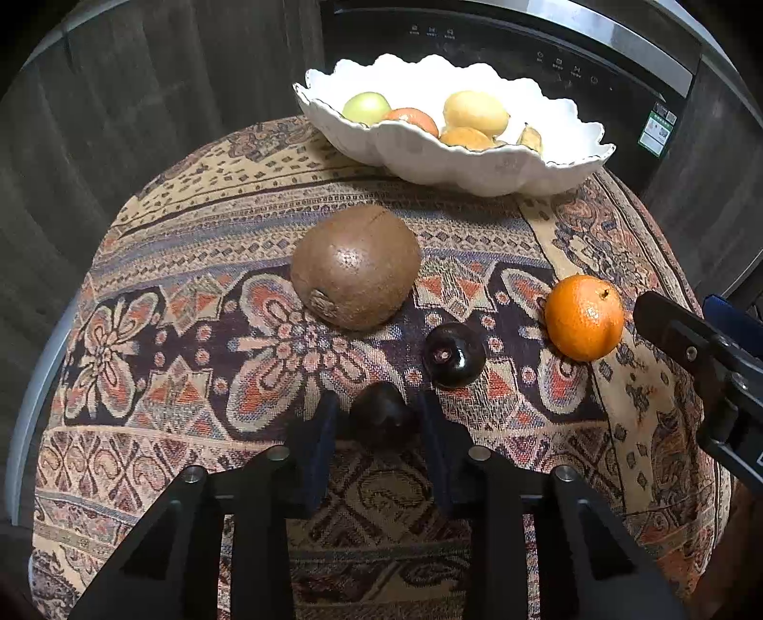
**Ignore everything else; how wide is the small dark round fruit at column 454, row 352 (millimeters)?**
27mm.

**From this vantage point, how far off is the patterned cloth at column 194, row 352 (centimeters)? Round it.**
14cm.

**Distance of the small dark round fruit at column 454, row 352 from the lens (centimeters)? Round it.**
12cm.

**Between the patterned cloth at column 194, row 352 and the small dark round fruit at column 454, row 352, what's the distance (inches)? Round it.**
5in.

